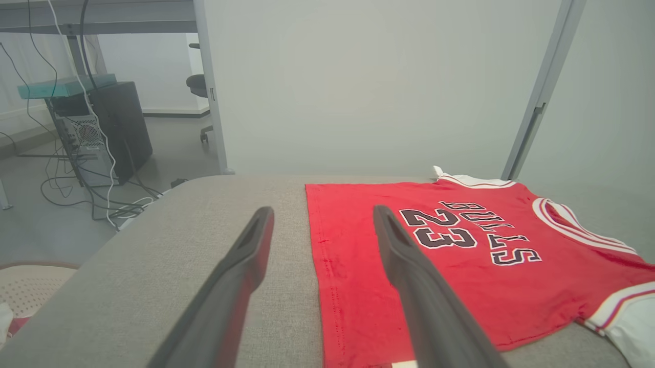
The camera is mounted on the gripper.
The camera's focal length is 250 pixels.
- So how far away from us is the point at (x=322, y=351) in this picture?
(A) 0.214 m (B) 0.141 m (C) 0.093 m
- A
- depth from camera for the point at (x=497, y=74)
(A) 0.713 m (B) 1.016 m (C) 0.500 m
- A
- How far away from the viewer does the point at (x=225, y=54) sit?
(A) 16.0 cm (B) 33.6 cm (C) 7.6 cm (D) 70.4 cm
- D
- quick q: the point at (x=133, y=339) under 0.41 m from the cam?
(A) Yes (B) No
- A
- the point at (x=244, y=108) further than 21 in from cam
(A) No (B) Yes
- B
